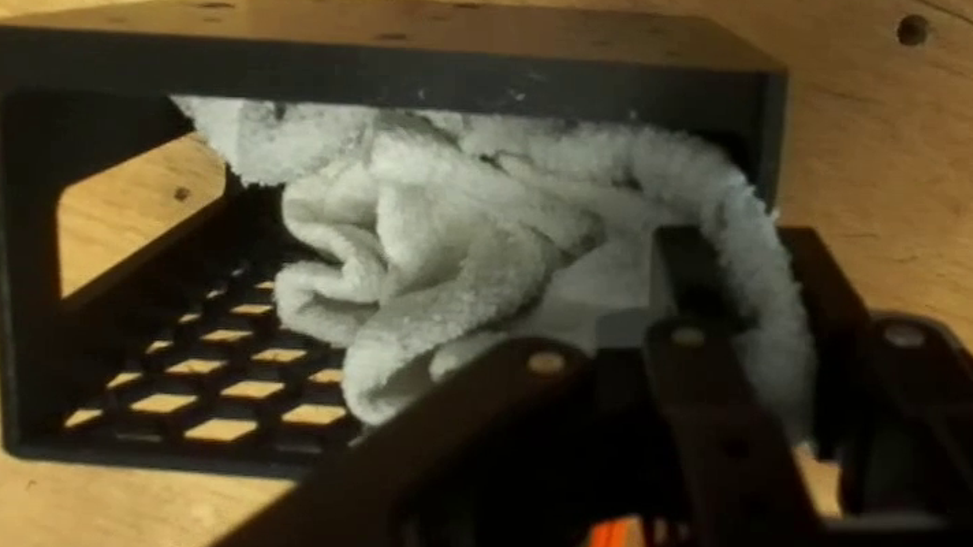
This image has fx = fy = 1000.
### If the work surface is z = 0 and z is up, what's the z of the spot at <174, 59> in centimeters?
Its height is 13.6 centimetres.

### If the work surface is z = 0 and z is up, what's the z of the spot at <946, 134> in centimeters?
Its height is 0.0 centimetres.

